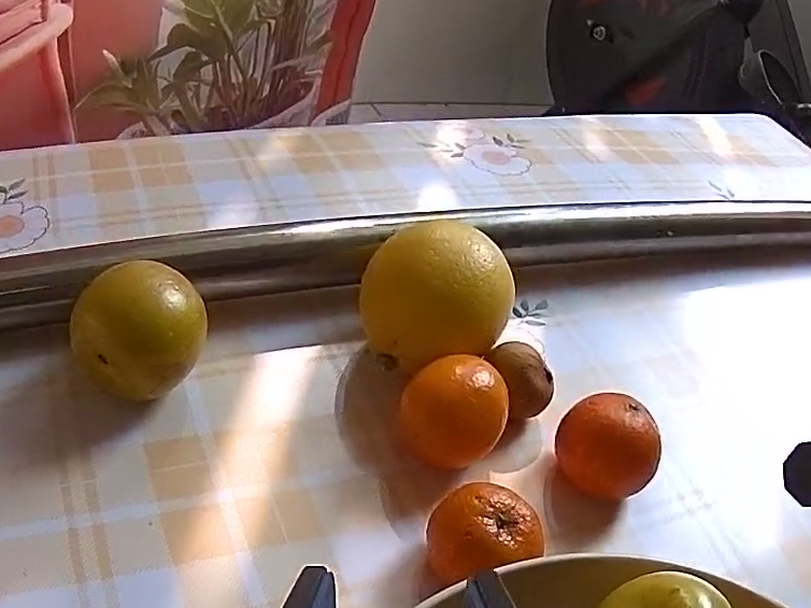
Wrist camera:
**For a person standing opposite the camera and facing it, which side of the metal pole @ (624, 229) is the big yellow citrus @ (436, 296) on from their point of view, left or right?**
Right.

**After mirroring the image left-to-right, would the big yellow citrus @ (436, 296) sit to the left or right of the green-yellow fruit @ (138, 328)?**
Left.

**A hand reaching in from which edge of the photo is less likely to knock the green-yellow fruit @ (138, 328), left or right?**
Right.

